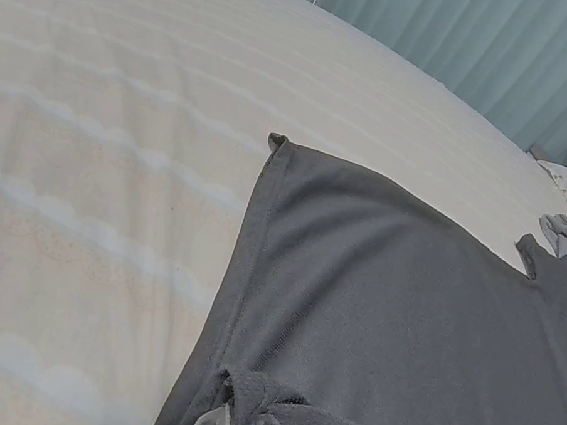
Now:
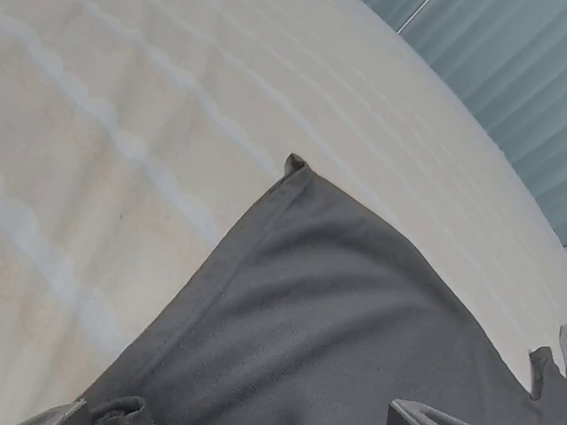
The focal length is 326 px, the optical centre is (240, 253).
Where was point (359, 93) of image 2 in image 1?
[303, 69]
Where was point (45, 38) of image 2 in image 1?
[46, 91]
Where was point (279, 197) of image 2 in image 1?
[275, 167]
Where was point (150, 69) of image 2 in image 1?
[140, 97]
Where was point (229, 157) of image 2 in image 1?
[227, 148]
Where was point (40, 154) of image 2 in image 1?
[91, 180]
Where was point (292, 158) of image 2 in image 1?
[273, 137]
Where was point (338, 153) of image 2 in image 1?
[304, 123]
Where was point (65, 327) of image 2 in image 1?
[165, 295]
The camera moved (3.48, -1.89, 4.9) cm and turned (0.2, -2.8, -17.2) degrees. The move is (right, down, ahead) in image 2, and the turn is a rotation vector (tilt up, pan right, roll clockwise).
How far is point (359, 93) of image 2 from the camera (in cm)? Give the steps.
In image 1: (303, 69)
Lens distortion: too large to triangulate
Depth by eye ≈ 38.5 cm
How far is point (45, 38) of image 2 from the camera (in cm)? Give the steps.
In image 1: (46, 91)
Lens distortion: too large to triangulate
Depth by eye ≈ 17.9 cm
